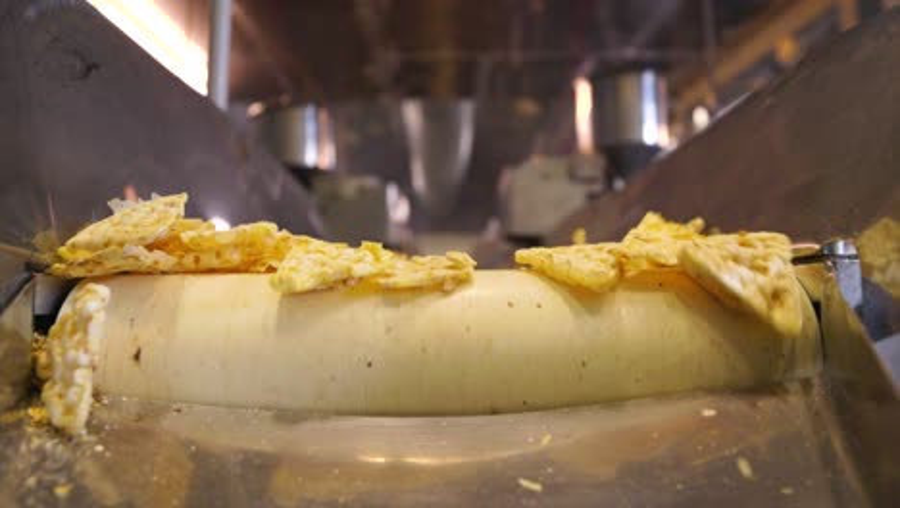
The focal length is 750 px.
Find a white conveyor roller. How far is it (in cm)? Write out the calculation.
Pixel: (431, 345)
Endpoints: (102, 345), (818, 345)
Size in the image = 818 - 102 = 716 px
True size: about 24.0 cm
Distance = focal length * true size / size in the image = 750 * 24.0 / 716 = 25.1 cm
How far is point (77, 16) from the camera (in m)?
0.282
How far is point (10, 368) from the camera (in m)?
0.235
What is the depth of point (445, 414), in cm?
24.6
